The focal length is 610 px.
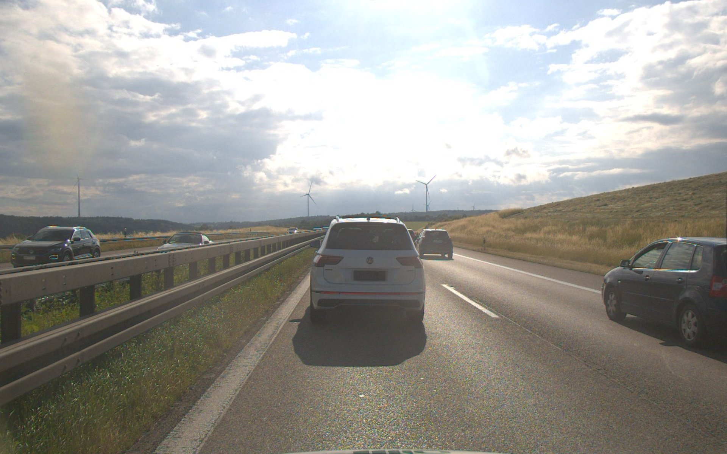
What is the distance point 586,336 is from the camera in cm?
870

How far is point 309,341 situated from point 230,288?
2.66 m

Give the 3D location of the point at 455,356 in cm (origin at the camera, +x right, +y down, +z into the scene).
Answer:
(102, 151, 724)

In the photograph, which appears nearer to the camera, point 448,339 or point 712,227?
point 448,339

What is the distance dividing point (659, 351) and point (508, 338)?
193cm

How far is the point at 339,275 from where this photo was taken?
887cm

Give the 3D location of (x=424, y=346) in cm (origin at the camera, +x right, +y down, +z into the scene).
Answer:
(72, 153, 795)

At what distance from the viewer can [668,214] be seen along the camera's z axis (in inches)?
2439

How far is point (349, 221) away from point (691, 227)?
42738 mm

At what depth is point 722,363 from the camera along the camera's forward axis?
23.5 feet

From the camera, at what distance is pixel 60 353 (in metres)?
4.35

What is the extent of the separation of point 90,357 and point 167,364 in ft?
3.34

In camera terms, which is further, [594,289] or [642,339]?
[594,289]

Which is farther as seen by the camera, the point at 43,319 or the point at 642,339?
the point at 642,339

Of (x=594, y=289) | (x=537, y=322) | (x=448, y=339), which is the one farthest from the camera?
(x=594, y=289)

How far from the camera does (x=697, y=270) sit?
8.38 m

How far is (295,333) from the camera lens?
8722mm

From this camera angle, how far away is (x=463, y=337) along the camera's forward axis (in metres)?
8.64

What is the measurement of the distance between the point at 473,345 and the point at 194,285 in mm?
4060

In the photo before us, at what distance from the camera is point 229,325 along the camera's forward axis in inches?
333

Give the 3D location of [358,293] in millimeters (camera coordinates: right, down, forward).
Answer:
(-159, 997, 9157)

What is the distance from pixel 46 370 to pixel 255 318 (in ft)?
19.1

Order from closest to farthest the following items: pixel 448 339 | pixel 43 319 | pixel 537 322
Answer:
pixel 43 319
pixel 448 339
pixel 537 322
